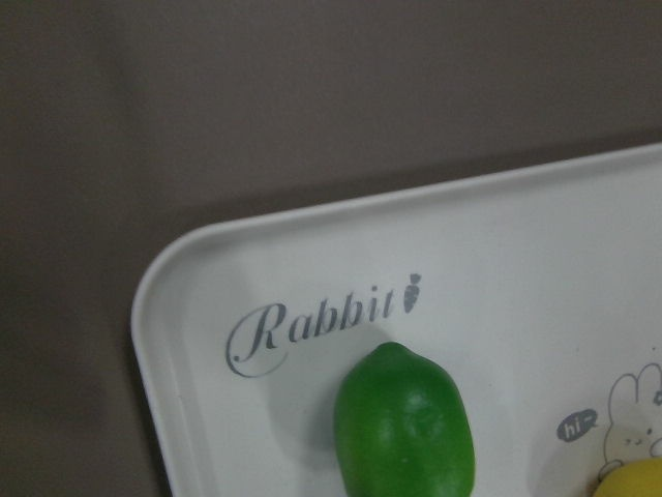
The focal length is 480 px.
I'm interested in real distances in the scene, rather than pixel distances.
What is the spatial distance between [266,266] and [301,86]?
0.069 metres

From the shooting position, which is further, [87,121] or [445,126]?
[445,126]

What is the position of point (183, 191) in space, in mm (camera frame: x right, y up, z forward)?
(-53, 22, 172)

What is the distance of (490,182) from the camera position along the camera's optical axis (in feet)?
0.673

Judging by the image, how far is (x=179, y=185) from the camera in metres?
0.171

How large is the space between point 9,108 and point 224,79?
0.224 feet

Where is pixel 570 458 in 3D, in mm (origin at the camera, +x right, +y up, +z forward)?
(130, -112, 260)

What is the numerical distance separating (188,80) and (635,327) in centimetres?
25.8

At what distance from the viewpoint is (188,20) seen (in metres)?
0.164

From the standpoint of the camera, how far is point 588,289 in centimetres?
24.7

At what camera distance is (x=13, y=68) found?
14.9 cm

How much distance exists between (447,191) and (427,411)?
0.088m

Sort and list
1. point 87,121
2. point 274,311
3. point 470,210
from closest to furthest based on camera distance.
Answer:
point 87,121
point 274,311
point 470,210

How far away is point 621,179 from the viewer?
0.244 meters

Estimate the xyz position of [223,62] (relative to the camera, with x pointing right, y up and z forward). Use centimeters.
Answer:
(-3.8, 6.7, 17.0)

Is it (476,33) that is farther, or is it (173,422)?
(476,33)

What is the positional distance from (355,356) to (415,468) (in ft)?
0.183

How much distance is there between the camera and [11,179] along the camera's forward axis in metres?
0.153

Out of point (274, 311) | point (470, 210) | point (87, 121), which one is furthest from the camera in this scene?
point (470, 210)

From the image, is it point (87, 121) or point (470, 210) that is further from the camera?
point (470, 210)

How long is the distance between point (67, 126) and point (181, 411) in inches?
4.23

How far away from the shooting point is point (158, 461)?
183 millimetres

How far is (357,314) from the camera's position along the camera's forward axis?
20.2 cm
